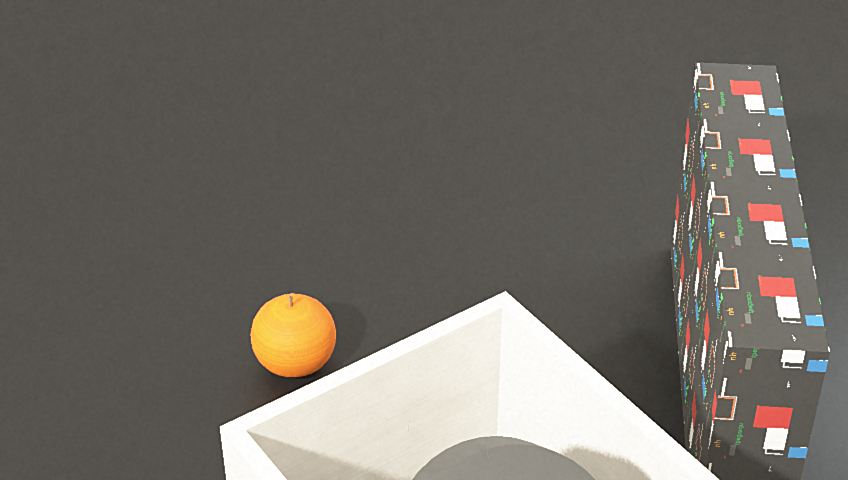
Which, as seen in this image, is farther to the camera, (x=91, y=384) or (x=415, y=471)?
(x=91, y=384)

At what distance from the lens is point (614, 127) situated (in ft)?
4.457

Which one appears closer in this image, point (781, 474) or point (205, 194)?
point (781, 474)

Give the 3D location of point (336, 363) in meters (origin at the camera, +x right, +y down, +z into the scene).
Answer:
(-0.065, 0.092, 1.119)

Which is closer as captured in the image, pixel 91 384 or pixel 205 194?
pixel 91 384

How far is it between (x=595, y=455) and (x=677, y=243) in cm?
32.7

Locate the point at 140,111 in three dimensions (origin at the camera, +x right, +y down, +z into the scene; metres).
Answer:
(-0.261, -0.118, 1.380)

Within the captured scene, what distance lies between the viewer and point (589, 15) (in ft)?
4.963

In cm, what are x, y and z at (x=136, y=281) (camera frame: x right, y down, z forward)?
(-22.9, 3.3, 119.2)

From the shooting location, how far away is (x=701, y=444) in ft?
3.165

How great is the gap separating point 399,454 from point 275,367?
7.17 inches

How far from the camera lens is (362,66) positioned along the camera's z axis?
1.439m

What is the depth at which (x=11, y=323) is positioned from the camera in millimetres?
1154

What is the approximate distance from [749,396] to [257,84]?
2.202 feet

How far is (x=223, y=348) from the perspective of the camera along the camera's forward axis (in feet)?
3.713

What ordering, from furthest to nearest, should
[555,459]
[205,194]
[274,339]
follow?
[205,194]
[274,339]
[555,459]

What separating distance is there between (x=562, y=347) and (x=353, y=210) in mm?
415

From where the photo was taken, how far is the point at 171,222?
1251mm

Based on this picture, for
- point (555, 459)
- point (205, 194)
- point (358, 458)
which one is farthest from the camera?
point (205, 194)

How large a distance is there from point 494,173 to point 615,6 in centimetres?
31.6

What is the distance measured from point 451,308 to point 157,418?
0.799 feet

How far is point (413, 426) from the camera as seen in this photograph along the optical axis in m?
0.923

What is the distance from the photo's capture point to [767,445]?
92.1 centimetres
